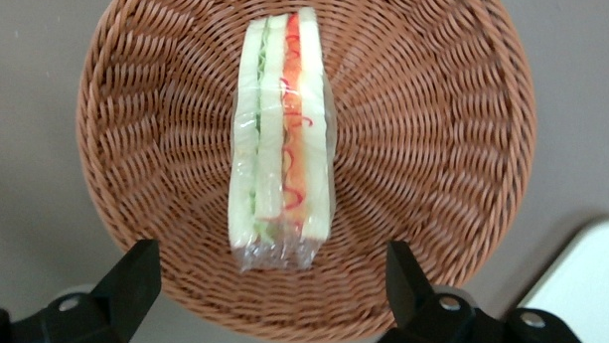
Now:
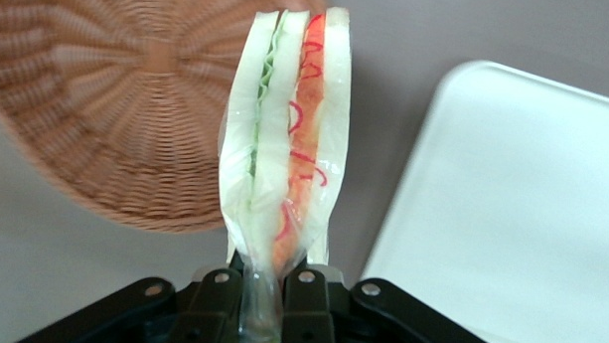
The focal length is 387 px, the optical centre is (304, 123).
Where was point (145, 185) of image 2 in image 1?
[231, 270]
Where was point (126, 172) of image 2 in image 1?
[209, 249]
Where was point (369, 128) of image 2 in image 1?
hidden
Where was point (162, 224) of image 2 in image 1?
[255, 328]
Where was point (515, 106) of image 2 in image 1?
out of view
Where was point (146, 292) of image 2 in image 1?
on the gripper
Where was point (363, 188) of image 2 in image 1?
hidden
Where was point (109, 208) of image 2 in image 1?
[191, 296]
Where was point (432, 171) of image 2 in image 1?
hidden
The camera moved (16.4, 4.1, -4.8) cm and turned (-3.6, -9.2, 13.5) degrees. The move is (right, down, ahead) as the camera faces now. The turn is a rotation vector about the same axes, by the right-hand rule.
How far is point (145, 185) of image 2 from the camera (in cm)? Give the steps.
Same point in image 1: (231, 270)
Lens distortion: small
Corrected for the turn = (231, 270) rotated by (3.6, 9.2, -13.5) degrees = (327, 247)
Disparity in x = 327 − 145 = 182 px
Pixels from centre = 327 − 304 = 23 px
Depth = (focal length × move right − pixels from centre × move ahead) ÷ disparity = (387 × 16.4 − 23 × (-4.8)) ÷ 182 = (6346.8 − (-110.4)) ÷ 182 = 6457.2 ÷ 182 = 35.5 cm
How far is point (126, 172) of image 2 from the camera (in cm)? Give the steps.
Same point in image 1: (209, 249)
Lens distortion: small
Corrected for the turn = (209, 249) rotated by (3.6, 9.2, -13.5) degrees = (301, 231)
Disparity in x = 301 − 126 = 175 px
Pixels from centre = 301 − 304 = -3 px
Depth = (focal length × move right − pixels from centre × move ahead) ÷ disparity = (387 × 16.4 − (-3) × (-4.8)) ÷ 175 = (6346.8 − 14.4) ÷ 175 = 6332.4 ÷ 175 = 36.2 cm
